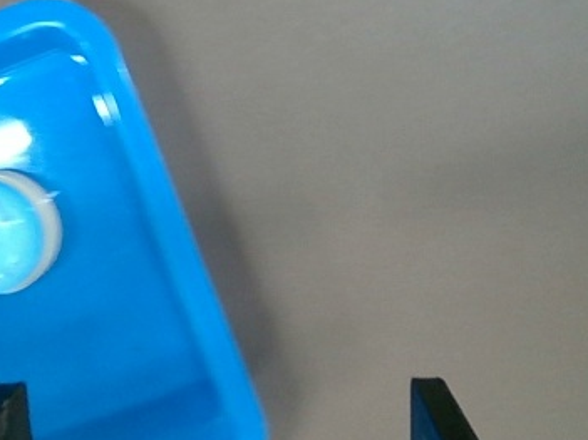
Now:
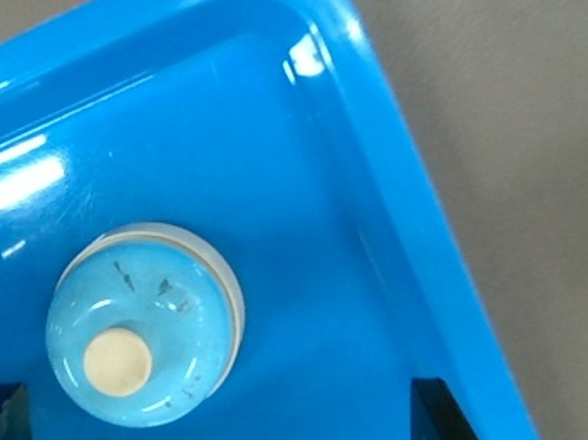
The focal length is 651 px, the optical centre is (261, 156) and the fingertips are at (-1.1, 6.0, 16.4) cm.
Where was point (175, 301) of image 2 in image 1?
[1, 216]
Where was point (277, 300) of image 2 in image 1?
[82, 225]
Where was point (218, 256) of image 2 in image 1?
[42, 194]
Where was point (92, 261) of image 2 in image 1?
out of view
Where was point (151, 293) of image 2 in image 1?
out of view
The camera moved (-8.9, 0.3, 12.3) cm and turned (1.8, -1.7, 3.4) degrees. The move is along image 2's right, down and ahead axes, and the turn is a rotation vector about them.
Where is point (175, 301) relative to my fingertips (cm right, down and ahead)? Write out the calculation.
Match in image 1: (1, 216)
Lens distortion: small
Without the rotation = (1, 216) rotated by (-1.8, 1.7, -3.4) degrees = (27, 251)
Parallax in x = 27 - 175 = -148 px
Pixels from centre = 27 - 261 = -234 px
Depth = (focal length * move right - pixels from centre * move ahead) / parallax = (651 * (-8.9) - (-234) * 12.3) / (-148) = (-5793.9 - (-2878.2)) / (-148) = -2915.7 / (-148) = 19.7 cm
Right of the camera = (x - centre x) * depth / focal length = (175 - 261) * 19.7 / 651 = -2.6 cm
Down from the camera = (y - centre y) * depth / focal length = (301 - 156) * 19.7 / 651 = 4.4 cm
Offset = (right, down, depth) - fingertips = (-2.6, 4.4, 19.7) - (-1.1, 6.0, 16.4) = (-1.5, -1.6, 3.3) cm
Would the fingertips close on that exact spot? no
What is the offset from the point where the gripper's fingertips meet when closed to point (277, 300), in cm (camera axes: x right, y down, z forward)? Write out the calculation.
Match in image 1: (82, 225)
Lens distortion: small
Without the rotation = (82, 225) rotated by (-1.8, 1.7, -3.4) degrees = (107, 255)
Parallax in x = 107 - 277 = -170 px
Pixels from centre = 107 - 261 = -154 px
Depth = (focal length * move right - pixels from centre * move ahead) / parallax = (651 * (-8.9) - (-154) * 12.3) / (-170) = (-5793.9 - (-1894.2)) / (-170) = -3899.7 / (-170) = 22.9 cm
Right of the camera = (x - centre x) * depth / focal length = (277 - 261) * 22.9 / 651 = 0.6 cm
Down from the camera = (y - centre y) * depth / focal length = (300 - 156) * 22.9 / 651 = 5.1 cm
Offset = (right, down, depth) - fingertips = (0.6, 5.1, 22.9) - (-1.1, 6.0, 16.4) = (1.7, -0.9, 6.5) cm
Would the fingertips close on that exact spot? no
